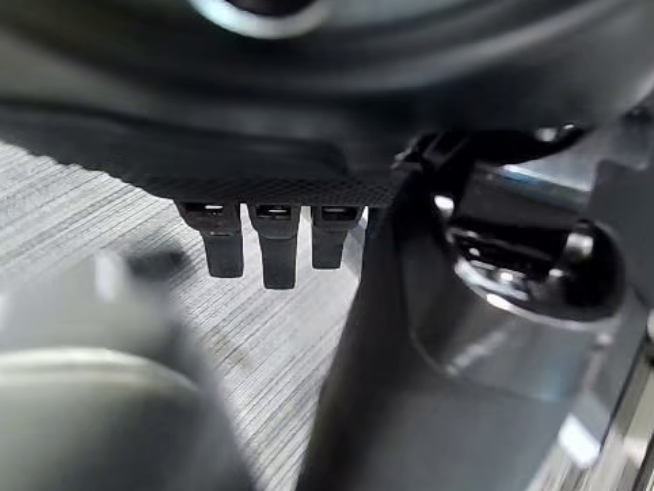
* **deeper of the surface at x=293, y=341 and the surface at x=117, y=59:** The surface at x=293, y=341
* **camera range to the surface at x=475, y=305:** 6 centimeters
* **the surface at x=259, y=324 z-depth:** 65 centimeters
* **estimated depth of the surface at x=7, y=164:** 57 centimeters
